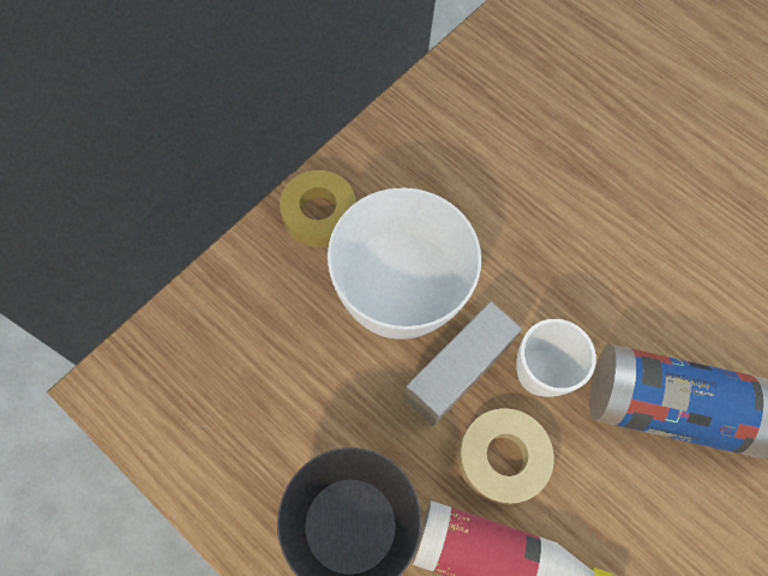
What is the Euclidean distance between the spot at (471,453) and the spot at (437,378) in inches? About 2.5 inches
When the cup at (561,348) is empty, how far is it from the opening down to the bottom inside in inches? About 2.0 inches
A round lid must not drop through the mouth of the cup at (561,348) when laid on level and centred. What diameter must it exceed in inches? About 2.0 inches
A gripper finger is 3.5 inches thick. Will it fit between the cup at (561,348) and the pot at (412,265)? No
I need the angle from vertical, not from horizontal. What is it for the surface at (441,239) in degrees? About 14°
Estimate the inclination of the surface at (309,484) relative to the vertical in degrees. About 11°
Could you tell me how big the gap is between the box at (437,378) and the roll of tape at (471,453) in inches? About 0.8 inches
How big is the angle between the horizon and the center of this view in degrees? About 69°
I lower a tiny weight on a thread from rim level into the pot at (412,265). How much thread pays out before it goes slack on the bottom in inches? About 2.3 inches
